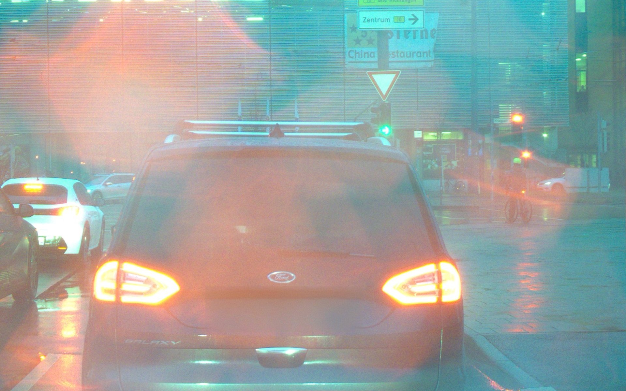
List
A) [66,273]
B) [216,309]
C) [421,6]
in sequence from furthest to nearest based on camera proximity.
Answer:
[421,6], [66,273], [216,309]

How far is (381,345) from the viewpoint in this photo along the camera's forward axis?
4681mm

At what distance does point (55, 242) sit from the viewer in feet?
58.0

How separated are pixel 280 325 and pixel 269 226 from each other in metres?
0.42

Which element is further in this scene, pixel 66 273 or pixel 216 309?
pixel 66 273

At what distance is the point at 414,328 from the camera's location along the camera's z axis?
4751 millimetres

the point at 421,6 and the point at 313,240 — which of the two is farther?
the point at 421,6

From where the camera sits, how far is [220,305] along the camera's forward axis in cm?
476

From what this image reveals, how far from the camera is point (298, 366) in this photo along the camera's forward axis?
15.3 feet

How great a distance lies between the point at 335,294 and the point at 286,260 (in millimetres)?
257

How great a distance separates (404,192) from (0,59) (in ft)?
74.0

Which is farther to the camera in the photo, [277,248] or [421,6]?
[421,6]

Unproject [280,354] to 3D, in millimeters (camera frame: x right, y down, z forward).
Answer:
(-126, 674, 4665)

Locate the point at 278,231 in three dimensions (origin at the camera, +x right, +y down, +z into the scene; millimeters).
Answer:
(-139, 167, 4755)

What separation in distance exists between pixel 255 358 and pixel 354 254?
0.61 metres

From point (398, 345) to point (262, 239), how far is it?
2.40ft

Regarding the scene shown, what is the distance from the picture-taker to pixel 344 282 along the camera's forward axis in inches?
186

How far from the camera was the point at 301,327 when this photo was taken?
4.73 meters

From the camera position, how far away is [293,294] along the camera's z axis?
15.5 feet

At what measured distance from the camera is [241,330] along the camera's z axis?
468 centimetres

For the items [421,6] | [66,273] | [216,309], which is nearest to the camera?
[216,309]

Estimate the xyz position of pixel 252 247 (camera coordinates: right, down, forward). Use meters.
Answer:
(-0.25, 0.24, 4.76)

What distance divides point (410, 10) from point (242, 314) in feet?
75.5
